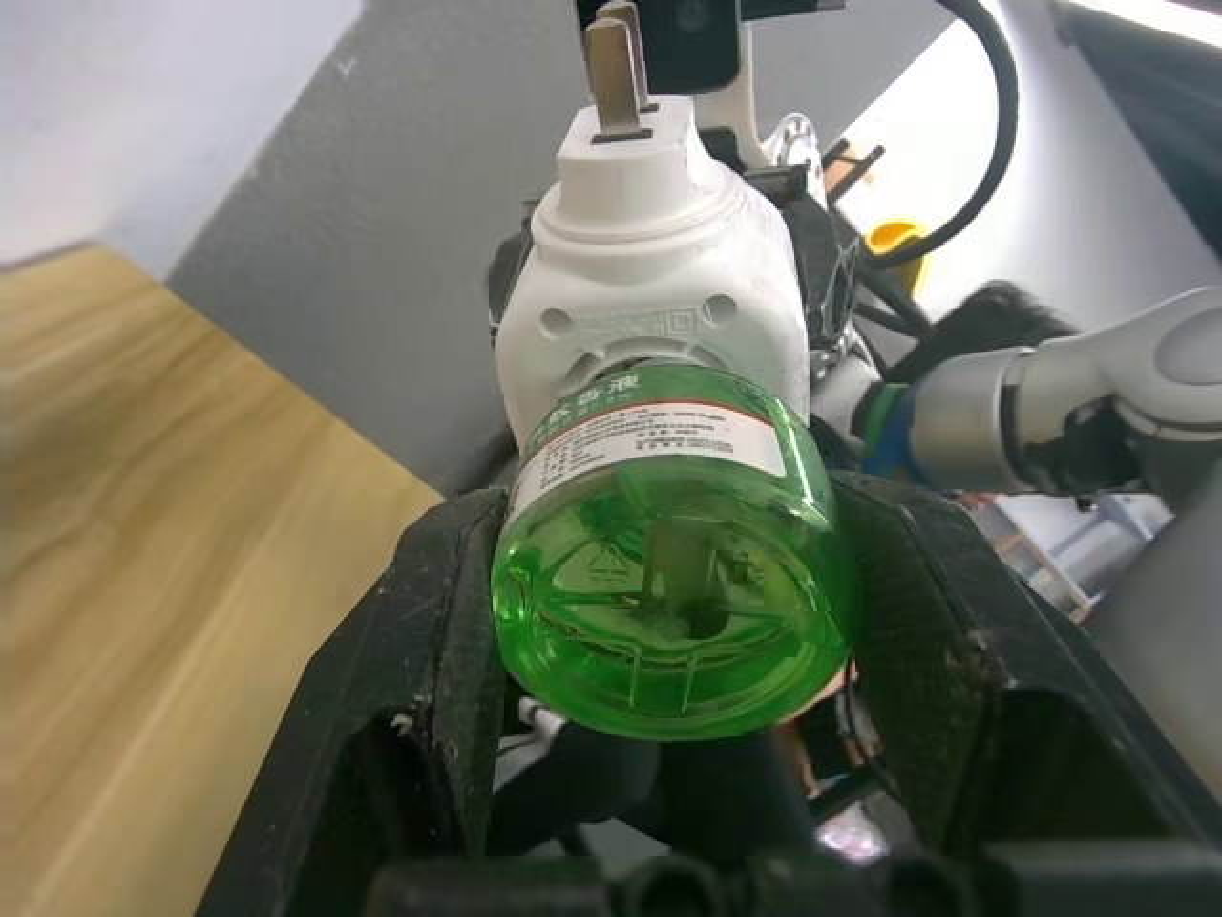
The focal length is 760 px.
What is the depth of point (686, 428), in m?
0.082
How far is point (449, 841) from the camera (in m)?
0.067
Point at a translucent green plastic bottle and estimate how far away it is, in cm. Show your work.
Location: (673, 574)
Edges: (636, 368), (697, 738)
Size in pixels = √((697 - 636)² + (738 - 368)²) = 375 px
True size ≈ 4.8 cm
Depth = focal length × true size / size in pixels = 760 × 4.8 / 375 = 9.7 cm
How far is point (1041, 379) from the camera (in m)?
0.299
